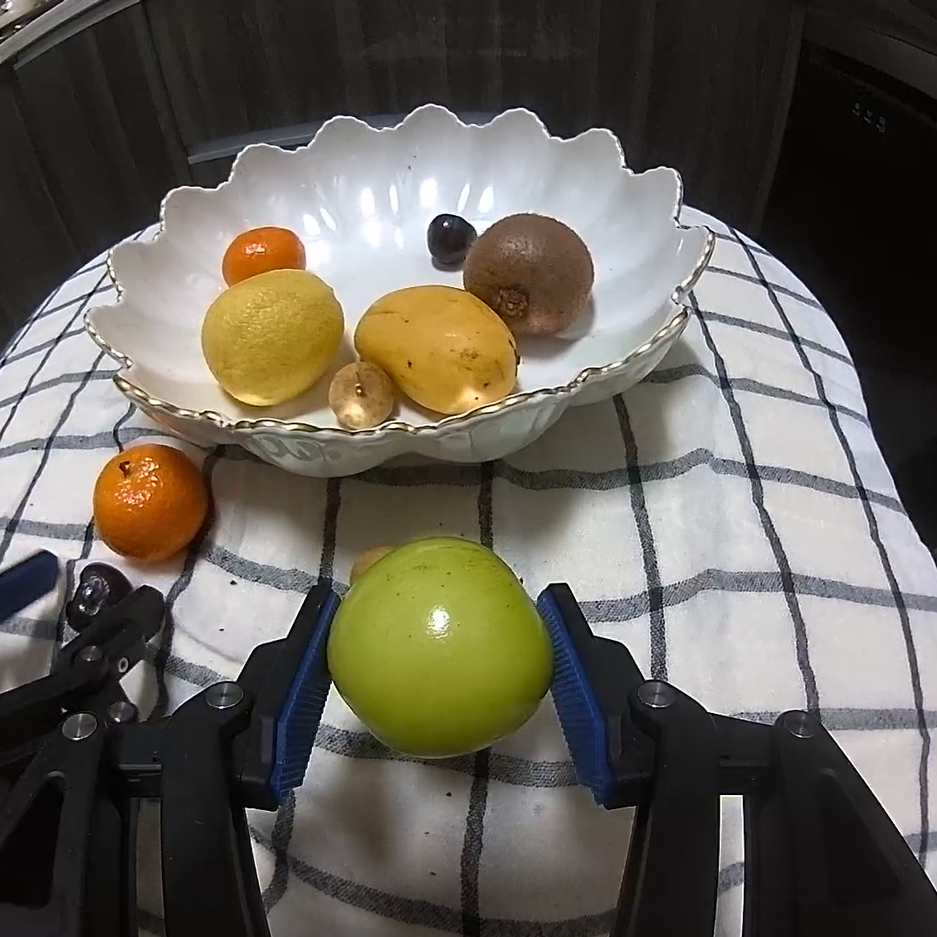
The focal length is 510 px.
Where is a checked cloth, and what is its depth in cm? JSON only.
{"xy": [721, 523], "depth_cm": 17.6}
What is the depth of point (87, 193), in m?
0.767
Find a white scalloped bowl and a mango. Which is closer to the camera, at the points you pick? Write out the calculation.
White scalloped bowl: at (667, 324), depth ≈ 14.1 cm
Mango: at (436, 348), depth ≈ 18.5 cm
Compare the depths: 14.1 < 18.5
Answer: white scalloped bowl
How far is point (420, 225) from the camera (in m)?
0.306
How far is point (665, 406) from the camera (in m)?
0.211
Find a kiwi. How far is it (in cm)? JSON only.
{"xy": [528, 274], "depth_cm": 19.6}
